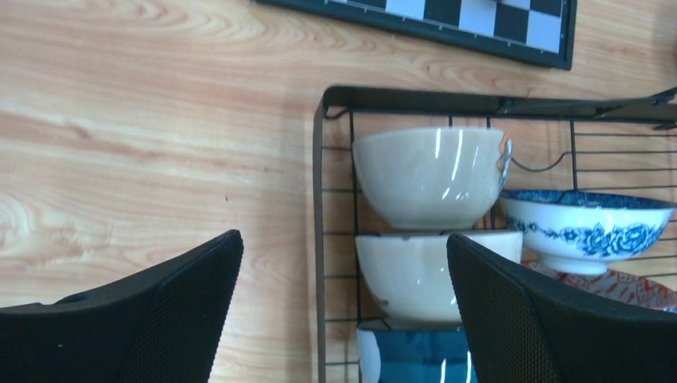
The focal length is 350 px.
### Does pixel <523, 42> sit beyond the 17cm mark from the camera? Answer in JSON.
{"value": true}

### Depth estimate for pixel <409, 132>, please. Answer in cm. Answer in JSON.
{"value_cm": 21.3}

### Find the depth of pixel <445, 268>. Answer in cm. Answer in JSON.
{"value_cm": 20.4}

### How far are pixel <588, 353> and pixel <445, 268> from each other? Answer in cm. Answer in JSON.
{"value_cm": 14.3}

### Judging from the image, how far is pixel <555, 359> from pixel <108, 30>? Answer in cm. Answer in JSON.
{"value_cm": 36.5}

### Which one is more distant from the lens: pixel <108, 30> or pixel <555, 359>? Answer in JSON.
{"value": "pixel <108, 30>"}

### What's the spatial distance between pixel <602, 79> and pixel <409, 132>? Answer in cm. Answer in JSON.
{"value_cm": 29.7}

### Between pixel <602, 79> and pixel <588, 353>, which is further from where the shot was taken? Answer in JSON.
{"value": "pixel <602, 79>"}

